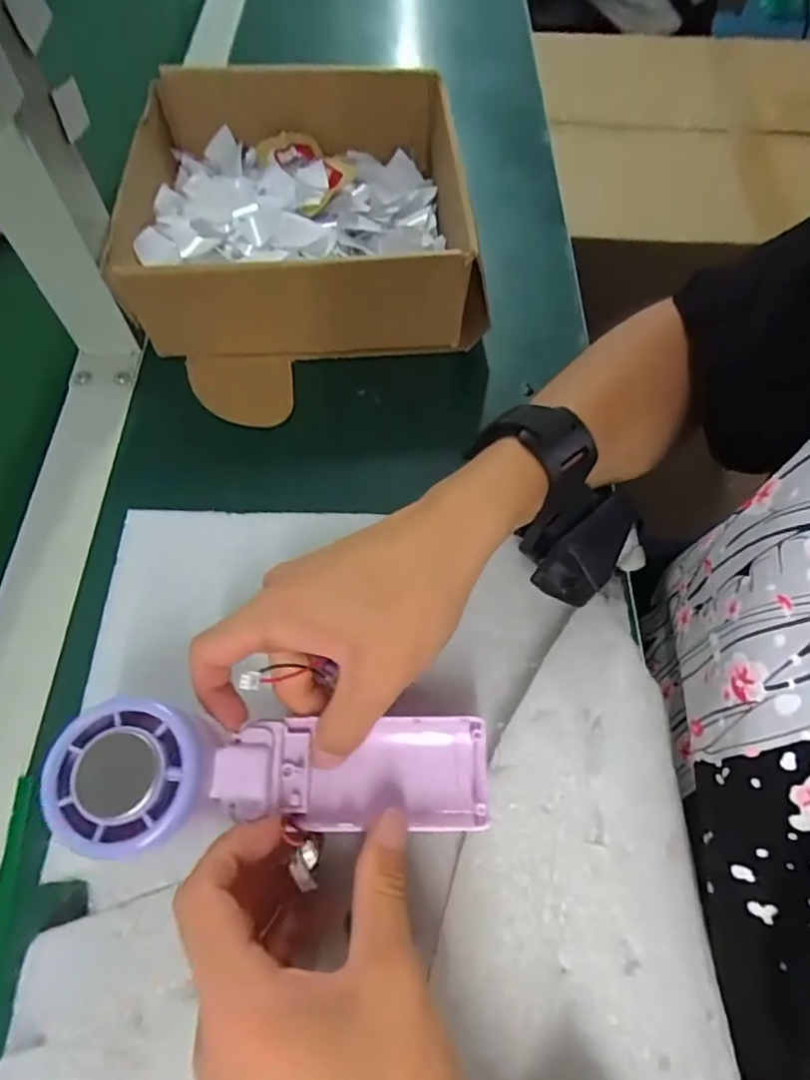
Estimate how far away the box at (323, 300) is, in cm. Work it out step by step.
Edge pixels: (104, 249), (478, 246)
Actual size ≈ 25.7 cm
Apparent size = sqrt((478 - 104)^2 + (249 - 246)^2) = 374 px
Focal length ≈ 570 px
Depth = focal length * actual size / apparent size = 570 * 25.7 / 374 = 39.2 cm
